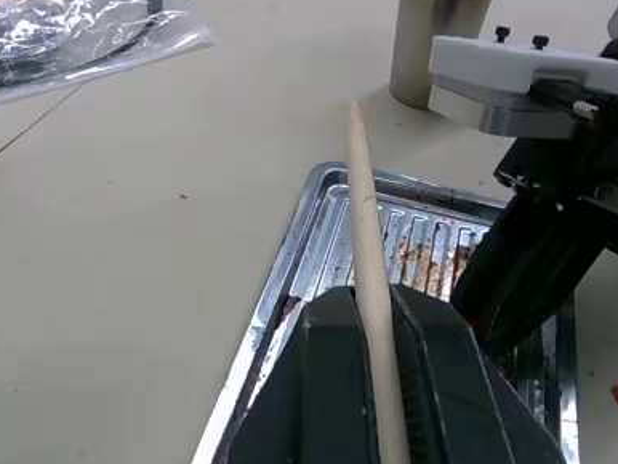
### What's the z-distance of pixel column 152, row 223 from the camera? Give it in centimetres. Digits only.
31.4

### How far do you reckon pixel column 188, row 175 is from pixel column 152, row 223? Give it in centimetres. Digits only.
4.2

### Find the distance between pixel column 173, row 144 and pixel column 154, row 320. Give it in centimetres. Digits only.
13.0

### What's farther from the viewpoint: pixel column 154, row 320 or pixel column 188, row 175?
pixel column 188, row 175

